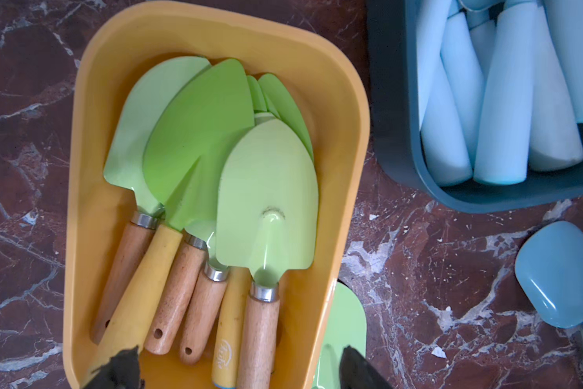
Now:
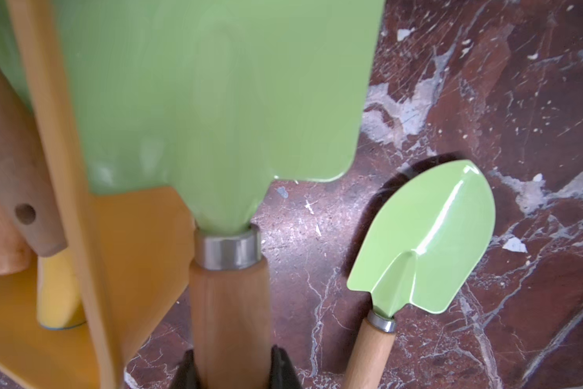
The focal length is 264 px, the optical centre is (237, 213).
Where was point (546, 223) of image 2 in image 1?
[455, 339]
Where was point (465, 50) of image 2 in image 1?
[405, 231]
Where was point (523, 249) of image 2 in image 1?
[444, 355]
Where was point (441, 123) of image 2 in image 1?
[393, 269]
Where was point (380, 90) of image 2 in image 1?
[358, 244]
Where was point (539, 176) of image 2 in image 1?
[448, 308]
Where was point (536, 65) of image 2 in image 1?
[442, 245]
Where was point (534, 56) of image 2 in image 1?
[440, 240]
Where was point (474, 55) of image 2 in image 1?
[410, 234]
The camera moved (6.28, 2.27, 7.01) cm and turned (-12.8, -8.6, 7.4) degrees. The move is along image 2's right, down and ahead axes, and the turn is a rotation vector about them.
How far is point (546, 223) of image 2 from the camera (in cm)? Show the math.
Same point in image 1: (455, 339)
Lens distortion: small, but non-square pixels can throw off triangulation
Depth ≈ 16.9 cm
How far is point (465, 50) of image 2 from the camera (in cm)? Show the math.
Same point in image 1: (405, 231)
Lens distortion: small, but non-square pixels can throw off triangulation
Depth ≈ 13.6 cm
